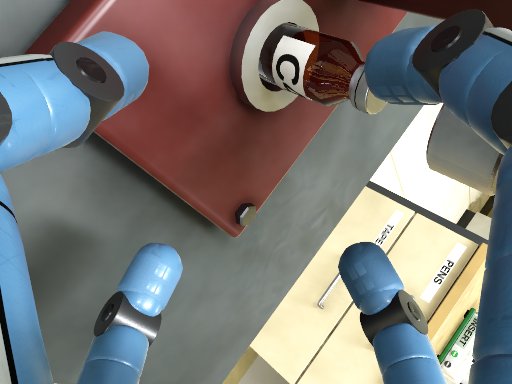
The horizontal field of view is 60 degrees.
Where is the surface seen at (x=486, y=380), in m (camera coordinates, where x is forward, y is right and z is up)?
(0.047, 0.025, -0.020)

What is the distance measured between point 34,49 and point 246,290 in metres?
0.232

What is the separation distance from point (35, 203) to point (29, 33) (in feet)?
0.221

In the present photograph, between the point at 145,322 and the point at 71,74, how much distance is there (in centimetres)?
8.9

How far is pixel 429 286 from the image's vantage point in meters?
1.155

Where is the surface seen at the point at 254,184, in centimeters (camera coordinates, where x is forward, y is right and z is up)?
(24.6, -0.1, 0.4)

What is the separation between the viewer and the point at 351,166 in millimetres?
363

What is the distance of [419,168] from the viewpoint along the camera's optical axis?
10.128 feet

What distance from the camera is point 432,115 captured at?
111.07 inches

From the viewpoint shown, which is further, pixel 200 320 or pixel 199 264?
pixel 200 320

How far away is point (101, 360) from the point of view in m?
0.131

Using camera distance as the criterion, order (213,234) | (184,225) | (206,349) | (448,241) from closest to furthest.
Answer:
(184,225), (213,234), (206,349), (448,241)

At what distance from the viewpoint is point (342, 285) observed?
125.1 cm

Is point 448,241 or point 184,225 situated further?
point 448,241

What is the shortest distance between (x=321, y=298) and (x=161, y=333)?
987 millimetres

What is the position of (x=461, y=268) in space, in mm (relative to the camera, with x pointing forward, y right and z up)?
(1143, 534, -199)

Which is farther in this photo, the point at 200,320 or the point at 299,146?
the point at 200,320

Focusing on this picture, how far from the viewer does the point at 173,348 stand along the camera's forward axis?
0.299m

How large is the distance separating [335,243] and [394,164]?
5.230ft

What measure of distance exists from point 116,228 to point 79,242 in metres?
0.019

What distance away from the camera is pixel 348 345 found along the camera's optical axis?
1174 mm

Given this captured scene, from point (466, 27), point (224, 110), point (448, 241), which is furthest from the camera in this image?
point (448, 241)

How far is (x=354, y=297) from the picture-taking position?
0.503 feet
